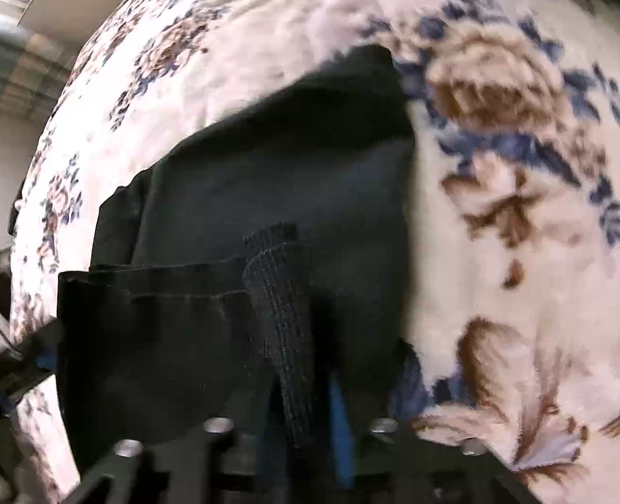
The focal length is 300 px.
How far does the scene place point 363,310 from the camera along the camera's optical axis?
0.138 meters

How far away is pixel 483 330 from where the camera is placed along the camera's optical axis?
0.126 metres

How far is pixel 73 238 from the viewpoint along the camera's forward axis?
0.322 m

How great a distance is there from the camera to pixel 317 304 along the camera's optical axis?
0.141 metres

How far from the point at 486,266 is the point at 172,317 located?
0.181 metres

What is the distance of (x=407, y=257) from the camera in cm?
14.9

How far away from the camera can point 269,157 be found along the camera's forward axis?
178mm

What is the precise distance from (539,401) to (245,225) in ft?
0.620

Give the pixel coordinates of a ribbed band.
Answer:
(282,330)

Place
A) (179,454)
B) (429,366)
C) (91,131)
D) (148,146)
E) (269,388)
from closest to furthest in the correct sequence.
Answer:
(179,454)
(269,388)
(429,366)
(148,146)
(91,131)

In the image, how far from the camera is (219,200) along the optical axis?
7.23 inches

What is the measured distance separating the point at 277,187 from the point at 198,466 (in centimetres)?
14.9

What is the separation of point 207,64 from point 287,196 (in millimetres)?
221

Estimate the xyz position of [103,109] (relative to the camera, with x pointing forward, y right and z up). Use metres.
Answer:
(0.383, -0.344, 0.257)

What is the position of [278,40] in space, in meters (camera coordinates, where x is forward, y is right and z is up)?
(0.229, -0.027, 0.199)

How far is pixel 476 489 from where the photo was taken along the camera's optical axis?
0.046 metres

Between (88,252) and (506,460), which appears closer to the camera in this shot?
(506,460)
